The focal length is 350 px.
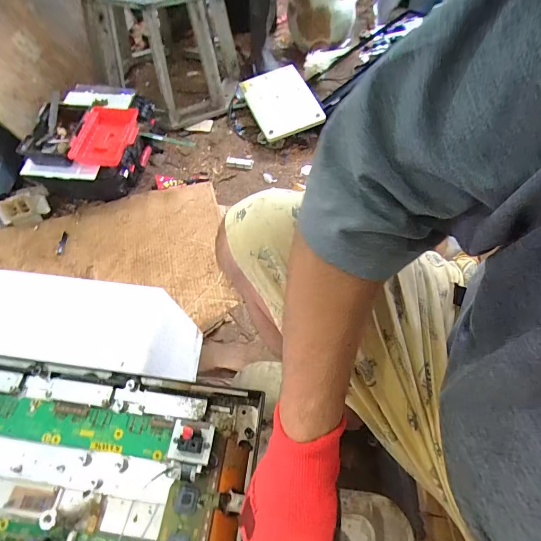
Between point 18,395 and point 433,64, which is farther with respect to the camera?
point 18,395

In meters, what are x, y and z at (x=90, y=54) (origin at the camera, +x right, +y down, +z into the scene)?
(-0.600, -0.720, 1.155)

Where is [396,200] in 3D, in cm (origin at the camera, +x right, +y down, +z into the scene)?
(8.8, -4.9, 24.2)

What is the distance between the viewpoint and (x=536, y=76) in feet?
0.557

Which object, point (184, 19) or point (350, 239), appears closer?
point (350, 239)

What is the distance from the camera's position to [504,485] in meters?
0.250

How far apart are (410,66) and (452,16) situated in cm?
2.8

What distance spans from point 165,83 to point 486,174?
1100 mm

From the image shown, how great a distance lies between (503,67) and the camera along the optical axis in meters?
0.179

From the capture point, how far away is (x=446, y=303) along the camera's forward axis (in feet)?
1.209

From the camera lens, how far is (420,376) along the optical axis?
340 mm

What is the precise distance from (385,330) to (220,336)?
0.484 m

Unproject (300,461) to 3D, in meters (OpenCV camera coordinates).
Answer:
(0.022, 0.138, 0.250)

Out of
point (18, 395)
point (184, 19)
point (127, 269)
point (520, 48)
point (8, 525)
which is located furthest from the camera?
point (184, 19)

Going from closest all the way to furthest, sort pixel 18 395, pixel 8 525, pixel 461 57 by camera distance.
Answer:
pixel 461 57 < pixel 8 525 < pixel 18 395

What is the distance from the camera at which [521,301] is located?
23.7cm

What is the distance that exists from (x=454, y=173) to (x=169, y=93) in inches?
42.57

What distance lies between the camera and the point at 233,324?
78.8 cm

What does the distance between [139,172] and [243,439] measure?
2.919 ft

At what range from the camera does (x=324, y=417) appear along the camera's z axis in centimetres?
25.1

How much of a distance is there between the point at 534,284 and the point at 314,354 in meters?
0.151

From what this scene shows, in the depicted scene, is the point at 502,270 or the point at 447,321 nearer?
the point at 502,270

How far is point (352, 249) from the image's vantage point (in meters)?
0.249
